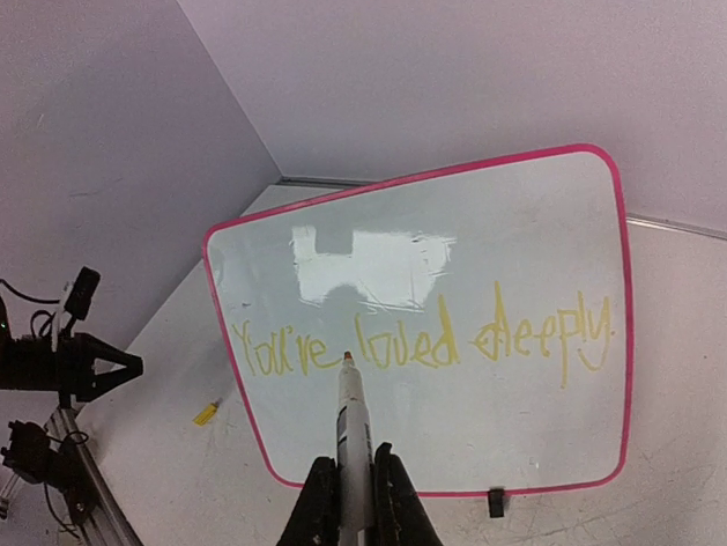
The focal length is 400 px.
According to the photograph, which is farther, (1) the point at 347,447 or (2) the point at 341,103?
(2) the point at 341,103

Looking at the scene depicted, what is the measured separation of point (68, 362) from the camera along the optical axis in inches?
12.69

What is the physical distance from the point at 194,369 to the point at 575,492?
1.856 feet

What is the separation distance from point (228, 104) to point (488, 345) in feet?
2.61

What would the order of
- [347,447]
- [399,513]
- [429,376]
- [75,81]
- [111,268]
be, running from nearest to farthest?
[399,513]
[347,447]
[429,376]
[75,81]
[111,268]

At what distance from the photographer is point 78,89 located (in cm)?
55.5

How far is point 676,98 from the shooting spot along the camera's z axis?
329 mm

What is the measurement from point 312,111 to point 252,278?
0.50 m

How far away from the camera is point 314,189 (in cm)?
82.2

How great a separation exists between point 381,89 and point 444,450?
527 mm

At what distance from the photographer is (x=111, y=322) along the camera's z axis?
0.71 m

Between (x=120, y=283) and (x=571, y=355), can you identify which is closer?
(x=571, y=355)

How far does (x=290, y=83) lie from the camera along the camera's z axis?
0.69m

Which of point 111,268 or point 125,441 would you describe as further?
point 111,268

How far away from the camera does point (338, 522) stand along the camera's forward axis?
73mm

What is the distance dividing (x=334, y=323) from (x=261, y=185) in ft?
2.31

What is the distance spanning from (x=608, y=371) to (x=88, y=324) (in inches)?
33.61

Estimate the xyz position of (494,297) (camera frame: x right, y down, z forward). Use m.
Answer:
(0.091, 0.017, 0.268)

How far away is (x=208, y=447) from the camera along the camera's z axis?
48.6 centimetres

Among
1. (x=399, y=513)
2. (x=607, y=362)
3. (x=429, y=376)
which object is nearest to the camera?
(x=399, y=513)

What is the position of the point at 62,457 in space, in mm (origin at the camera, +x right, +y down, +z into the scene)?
(-514, 318, 496)

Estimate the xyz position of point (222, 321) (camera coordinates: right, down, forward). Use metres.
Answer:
(-0.132, 0.045, 0.357)

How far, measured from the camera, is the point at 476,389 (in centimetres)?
28.8
